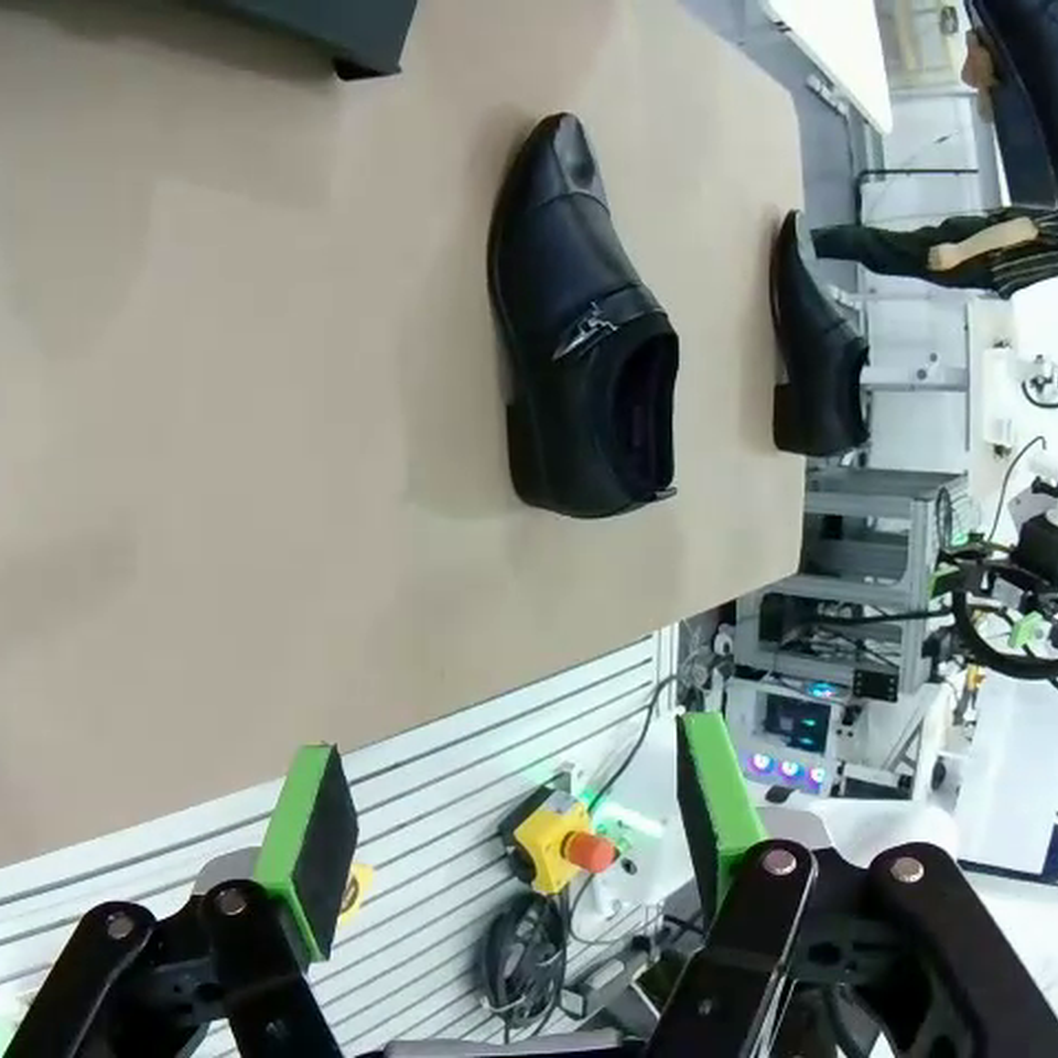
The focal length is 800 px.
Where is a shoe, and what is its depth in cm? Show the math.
Location: (585, 331)
Edge pixels: (498, 325), (660, 306)
Apparent size = sqrt((660 - 498)**2 + (325 - 306)**2) = 163 px
Actual size ~ 10.5 cm
Distance = focal length * actual size / apparent size = 800 * 10.5 / 163 = 51.5 cm
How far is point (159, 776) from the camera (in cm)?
36.3
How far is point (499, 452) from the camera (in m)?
0.523
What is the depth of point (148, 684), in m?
0.357
